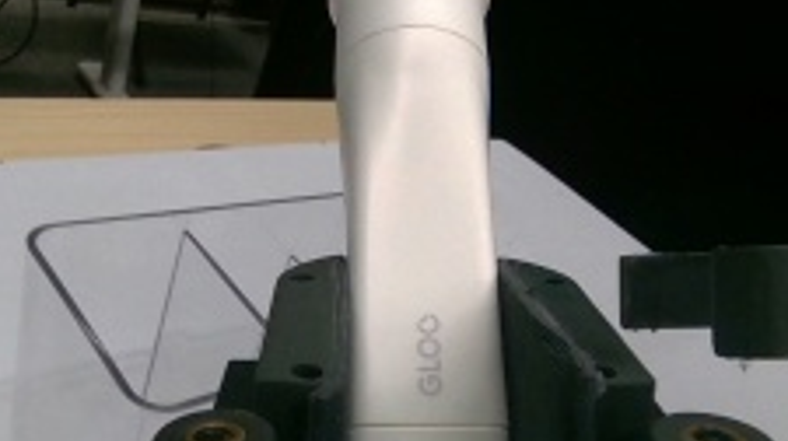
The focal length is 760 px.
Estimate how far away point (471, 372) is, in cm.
9.0
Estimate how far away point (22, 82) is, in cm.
168.7
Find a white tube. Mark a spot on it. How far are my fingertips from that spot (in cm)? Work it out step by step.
Where the fingertips would meet: pixel (435, 332), depth ≈ 11.2 cm
White tube: pixel (422, 250), depth ≈ 9.0 cm
Ahead = object depth - fingertip depth = 9.0 - 11.2 = -2.2 cm
Right of the fingertips ≈ -0.3 cm
Down from the fingertips ≈ -1.0 cm
Straight-line distance = √(ahead² + right² + down²) = √((-2.2)² + (-0.3)² + (-1.0)²) = 2.4 cm
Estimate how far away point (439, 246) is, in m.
0.091
